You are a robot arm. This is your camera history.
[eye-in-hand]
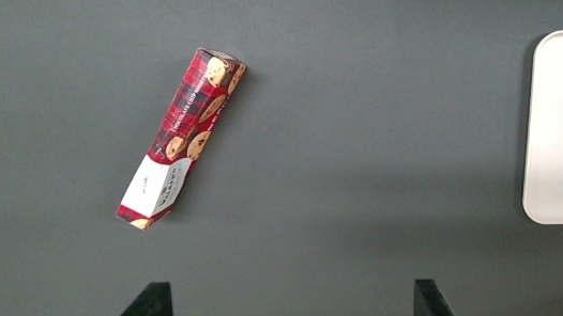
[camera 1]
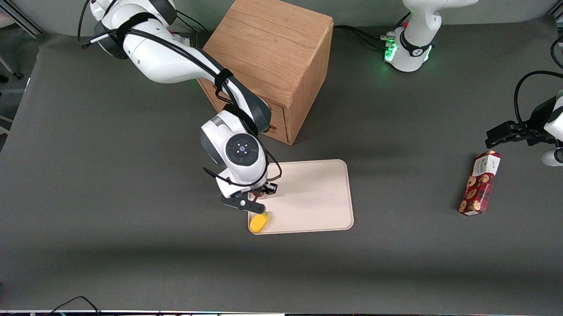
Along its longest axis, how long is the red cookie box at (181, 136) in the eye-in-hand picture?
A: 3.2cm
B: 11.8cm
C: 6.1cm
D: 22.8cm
D
